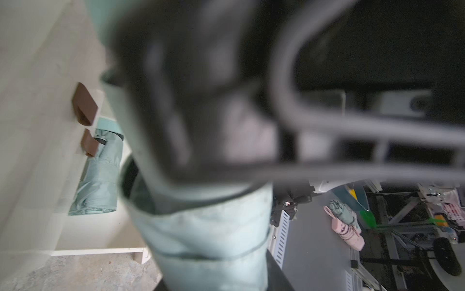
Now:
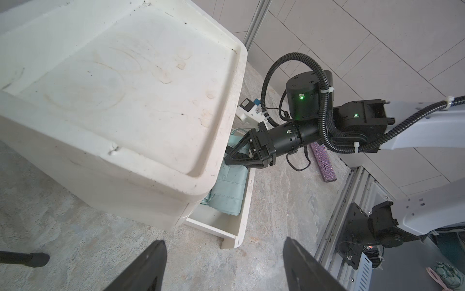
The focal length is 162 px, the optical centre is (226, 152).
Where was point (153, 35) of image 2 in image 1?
out of view
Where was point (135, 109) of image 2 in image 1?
out of view
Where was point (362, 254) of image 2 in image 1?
[282, 211]
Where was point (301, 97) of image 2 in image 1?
moved
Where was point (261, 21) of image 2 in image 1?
out of view
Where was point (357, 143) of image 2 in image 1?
moved
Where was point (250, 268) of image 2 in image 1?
hidden
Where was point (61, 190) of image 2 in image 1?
out of view
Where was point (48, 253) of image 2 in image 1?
out of view
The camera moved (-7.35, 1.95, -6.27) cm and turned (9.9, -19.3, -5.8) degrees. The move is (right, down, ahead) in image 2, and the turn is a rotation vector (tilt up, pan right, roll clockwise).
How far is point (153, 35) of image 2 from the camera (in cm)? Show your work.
In image 1: out of view, so can't triangulate
Estimated depth: about 21.9 cm
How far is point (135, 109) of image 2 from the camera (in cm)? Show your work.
In image 1: out of view, so can't triangulate
Estimated depth: about 16.3 cm
